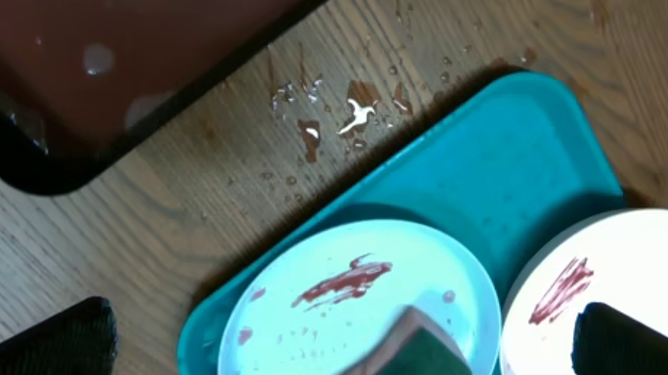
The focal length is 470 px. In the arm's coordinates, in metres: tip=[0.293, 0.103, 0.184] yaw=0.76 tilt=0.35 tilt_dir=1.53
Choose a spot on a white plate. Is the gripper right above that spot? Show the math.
White plate: pixel (306, 342)
Going straight down, the gripper lands at: (259, 146)
Offset right in the picture ~ 0.026 m
Offset up in the picture ~ -0.131 m
Picture right, in the arm's axes = (cos(yaw), sin(yaw)) = (cos(0.76), sin(0.76)) = (0.725, 0.689)
Picture up, in the arm's axes = (-sin(yaw), cos(yaw)) = (-0.689, 0.725)
Move = offset right * picture right + offset up * picture up = 0.026 * (0.725, 0.689) + (-0.131) * (-0.689, 0.725) = (0.109, -0.077) m
Target = tip + move = (0.293, 0.103) + (0.109, -0.077) = (0.402, 0.026) m
Distance to move = sqrt(0.109**2 + (-0.077)**2) = 0.133 m
Lined up (within 0.02 m)? 0.133 >= 0.02, so no
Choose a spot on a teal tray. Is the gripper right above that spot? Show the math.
Teal tray: pixel (504, 175)
Going straight down, the gripper lands at: (259, 146)
Offset right in the picture ~ 0.160 m
Offset up in the picture ~ -0.024 m
Picture right, in the arm's axes = (cos(yaw), sin(yaw)) = (cos(0.76), sin(0.76)) = (0.725, 0.689)
Picture up, in the arm's axes = (-sin(yaw), cos(yaw)) = (-0.689, 0.725)
Move = offset right * picture right + offset up * picture up = 0.160 * (0.725, 0.689) + (-0.024) * (-0.689, 0.725) = (0.133, 0.093) m
Target = tip + move = (0.293, 0.103) + (0.133, 0.093) = (0.426, 0.196) m
Distance to move = sqrt(0.133**2 + 0.093**2) = 0.162 m
Lined up (within 0.02 m)? 0.162 >= 0.02, so no
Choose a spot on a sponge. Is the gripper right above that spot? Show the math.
Sponge: pixel (416, 365)
Going straight down, the gripper lands at: (259, 146)
Offset right in the picture ~ 0.093 m
Offset up in the picture ~ -0.141 m
Picture right, in the arm's axes = (cos(yaw), sin(yaw)) = (cos(0.76), sin(0.76)) = (0.725, 0.689)
Picture up, in the arm's axes = (-sin(yaw), cos(yaw)) = (-0.689, 0.725)
Move = offset right * picture right + offset up * picture up = 0.093 * (0.725, 0.689) + (-0.141) * (-0.689, 0.725) = (0.165, -0.038) m
Target = tip + move = (0.293, 0.103) + (0.165, -0.038) = (0.458, 0.065) m
Distance to move = sqrt(0.165**2 + (-0.038)**2) = 0.169 m
Lined up (within 0.02 m)? 0.169 >= 0.02, so no
